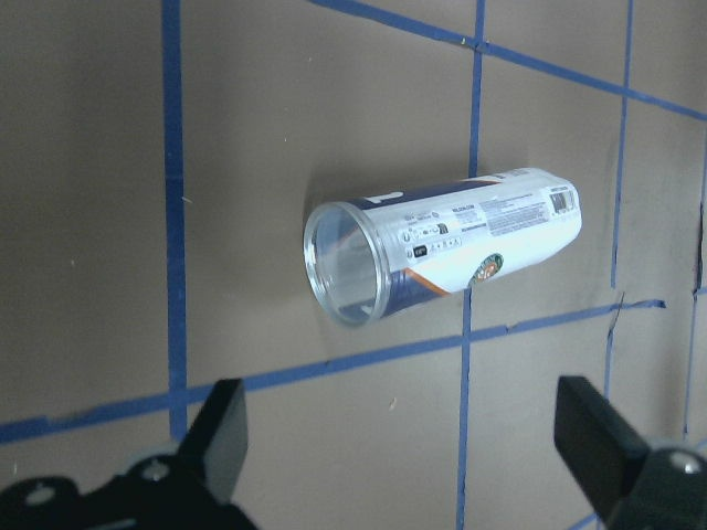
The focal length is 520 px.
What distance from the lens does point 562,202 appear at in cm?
37.6

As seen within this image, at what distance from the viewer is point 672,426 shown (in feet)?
2.356

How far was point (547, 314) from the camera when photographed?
0.505 meters

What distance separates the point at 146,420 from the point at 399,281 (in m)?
0.157

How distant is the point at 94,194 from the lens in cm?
25.5

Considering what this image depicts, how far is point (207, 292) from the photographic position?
294 millimetres

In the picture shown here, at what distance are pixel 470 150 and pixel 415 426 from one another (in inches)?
8.84

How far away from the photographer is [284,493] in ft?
1.108

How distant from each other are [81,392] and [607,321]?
52.4 centimetres

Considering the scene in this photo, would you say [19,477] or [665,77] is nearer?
[19,477]

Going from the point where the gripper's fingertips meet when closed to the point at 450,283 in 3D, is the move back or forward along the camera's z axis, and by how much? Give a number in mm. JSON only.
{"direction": "forward", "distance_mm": 156}

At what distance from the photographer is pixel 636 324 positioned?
0.623m

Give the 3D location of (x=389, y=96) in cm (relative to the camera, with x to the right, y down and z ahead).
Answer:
(1.9, -11.6, 36.1)

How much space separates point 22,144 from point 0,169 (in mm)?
15

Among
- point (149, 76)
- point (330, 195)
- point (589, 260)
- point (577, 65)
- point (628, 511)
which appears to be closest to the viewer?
point (628, 511)

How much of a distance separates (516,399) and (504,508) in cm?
10.6

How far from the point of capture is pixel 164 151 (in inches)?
10.74

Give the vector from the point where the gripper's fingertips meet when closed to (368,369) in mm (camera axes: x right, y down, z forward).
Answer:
(-7, 38, 213)

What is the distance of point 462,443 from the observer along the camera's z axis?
1.456ft

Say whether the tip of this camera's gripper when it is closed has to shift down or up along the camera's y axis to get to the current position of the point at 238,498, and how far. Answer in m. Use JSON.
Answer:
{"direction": "down", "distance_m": 0.106}

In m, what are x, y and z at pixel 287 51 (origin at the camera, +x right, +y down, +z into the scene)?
(-0.045, -0.128, 0.311)

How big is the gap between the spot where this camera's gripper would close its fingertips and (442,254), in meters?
0.154

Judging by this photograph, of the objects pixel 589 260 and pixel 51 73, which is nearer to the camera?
pixel 51 73

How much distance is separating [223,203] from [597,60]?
42.2 cm

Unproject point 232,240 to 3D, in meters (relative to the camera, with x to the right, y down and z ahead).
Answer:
(-0.075, -0.013, 0.301)

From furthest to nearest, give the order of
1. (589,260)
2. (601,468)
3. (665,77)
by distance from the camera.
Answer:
(665,77), (589,260), (601,468)
